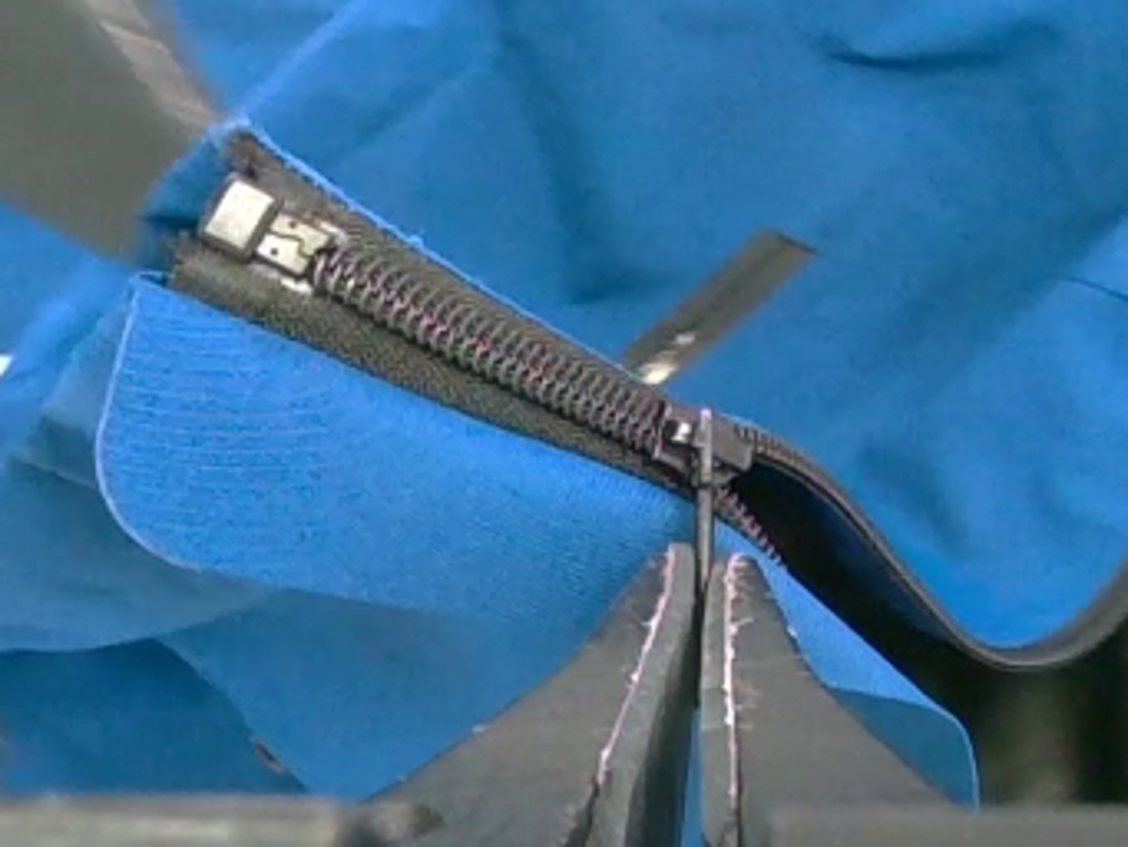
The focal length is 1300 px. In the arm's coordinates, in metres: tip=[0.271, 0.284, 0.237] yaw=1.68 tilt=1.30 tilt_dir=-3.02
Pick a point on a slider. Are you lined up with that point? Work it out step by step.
Slider: pixel (689, 441)
Spot straight below the gripper: (779, 823)
Gap right in the picture ≈ -0.001 m
Gap up in the picture ≈ 0.016 m
Picture right, in the arm's axes = (cos(yaw), sin(yaw)) = (cos(1.68), sin(1.68)) = (-0.109, 0.994)
Picture up, in the arm's axes = (-sin(yaw), cos(yaw)) = (-0.994, -0.109)
Move = gap right · picture right + gap up · picture up = -0.001 · (-0.109, 0.994) + 0.016 · (-0.994, -0.109) = (-0.016, -0.003) m
Target = tip + move = (0.271, 0.284) + (-0.016, -0.003) = (0.255, 0.281) m
Distance to move = √((-0.016)² + (-0.003)²) = 0.016 m
Lined up (within 0.02 m)? 0.016 < 0.02, so yes
